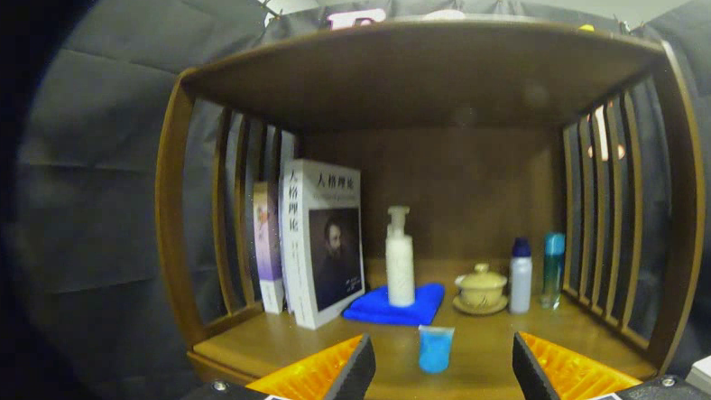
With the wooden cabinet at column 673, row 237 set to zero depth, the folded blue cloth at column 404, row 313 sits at 25.4 cm.
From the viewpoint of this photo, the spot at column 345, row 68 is 30.6 cm away.
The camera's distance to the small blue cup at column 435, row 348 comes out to 26.4 cm.
